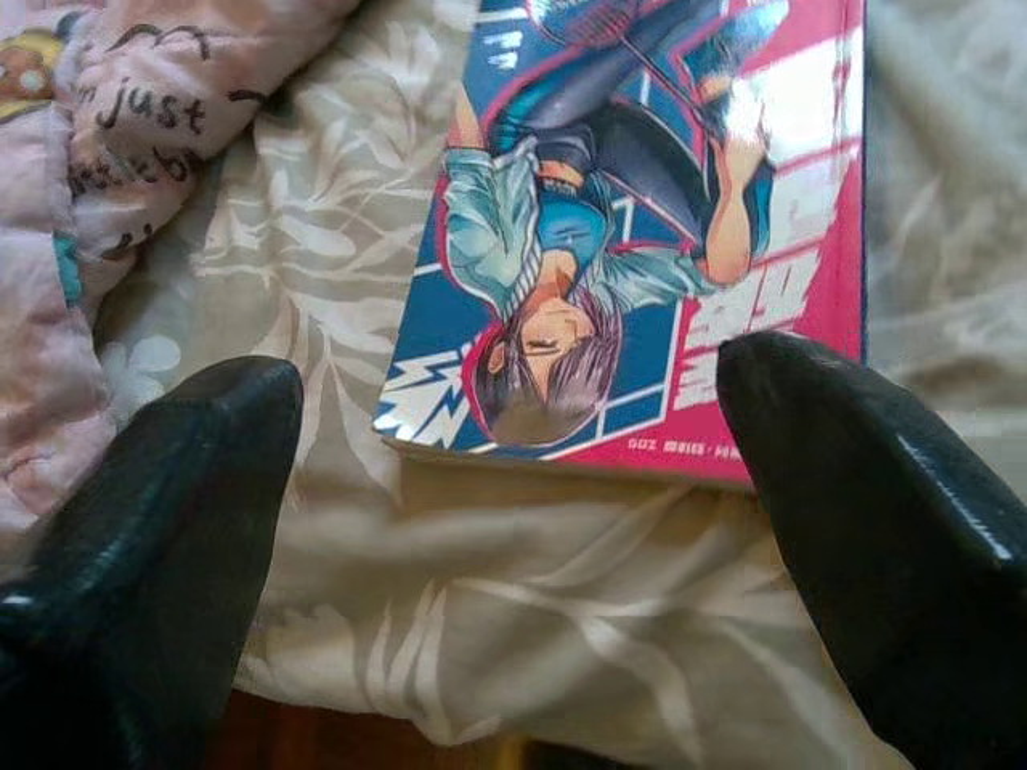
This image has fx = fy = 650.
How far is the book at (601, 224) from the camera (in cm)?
22.3
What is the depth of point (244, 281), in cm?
28.3
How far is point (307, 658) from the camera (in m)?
0.240
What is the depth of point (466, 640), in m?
0.204
